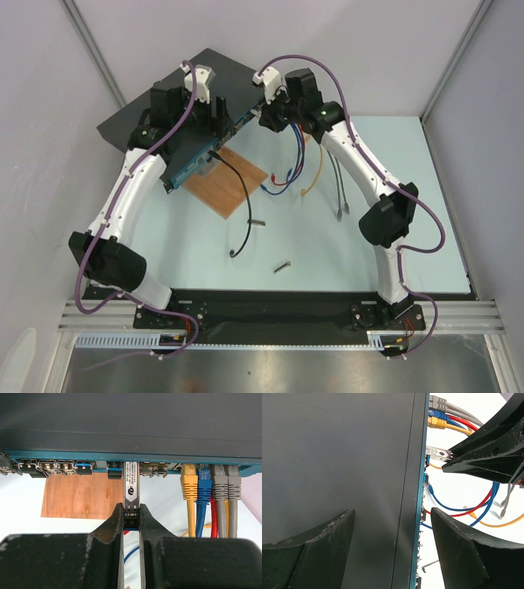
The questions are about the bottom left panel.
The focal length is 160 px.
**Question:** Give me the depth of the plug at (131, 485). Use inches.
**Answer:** 5.1 in

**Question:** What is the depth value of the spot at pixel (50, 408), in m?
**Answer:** 0.127 m

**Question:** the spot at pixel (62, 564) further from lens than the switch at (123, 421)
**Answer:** no

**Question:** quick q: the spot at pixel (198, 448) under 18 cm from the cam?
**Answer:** yes

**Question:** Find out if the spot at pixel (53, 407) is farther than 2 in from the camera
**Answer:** yes

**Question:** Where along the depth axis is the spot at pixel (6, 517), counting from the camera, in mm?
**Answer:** 333 mm

